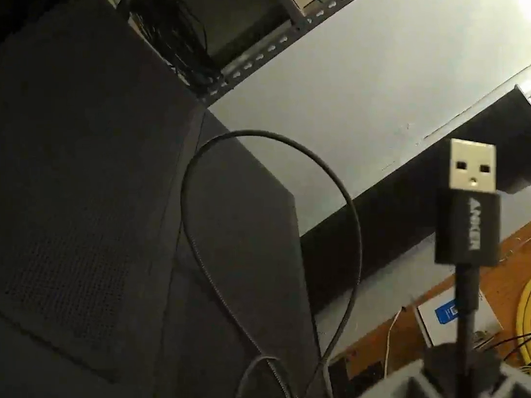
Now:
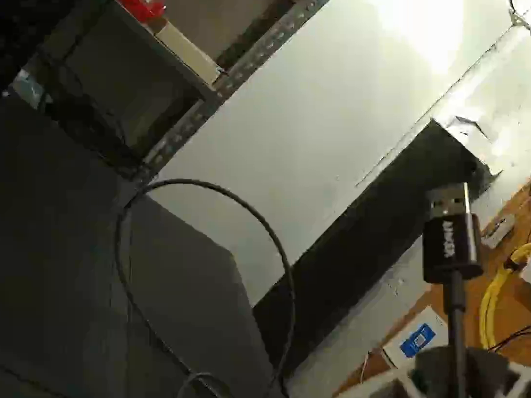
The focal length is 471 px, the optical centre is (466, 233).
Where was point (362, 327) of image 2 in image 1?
[402, 280]
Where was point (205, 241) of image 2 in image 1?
[269, 180]
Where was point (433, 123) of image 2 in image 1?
[516, 90]
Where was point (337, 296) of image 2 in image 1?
[383, 245]
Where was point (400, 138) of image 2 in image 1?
[479, 98]
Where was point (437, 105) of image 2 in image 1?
[524, 72]
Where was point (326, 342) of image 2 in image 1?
[363, 286]
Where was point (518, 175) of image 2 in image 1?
out of view
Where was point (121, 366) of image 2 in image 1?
[156, 324]
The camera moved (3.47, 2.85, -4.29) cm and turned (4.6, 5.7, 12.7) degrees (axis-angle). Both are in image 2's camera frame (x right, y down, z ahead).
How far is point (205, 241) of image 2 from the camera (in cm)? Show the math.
Match in image 1: (269, 180)
Lens distortion: too large to triangulate
Depth ≈ 58.1 cm
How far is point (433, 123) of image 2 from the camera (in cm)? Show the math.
Match in image 1: (516, 90)
Lens distortion: small
With the camera's turn undone = (516, 90) rotated by (-4.6, -5.7, -12.7) degrees = (441, 128)
Shift in x = 441 − 433 = 8 px, too small to triangulate
Depth ≈ 173.7 cm
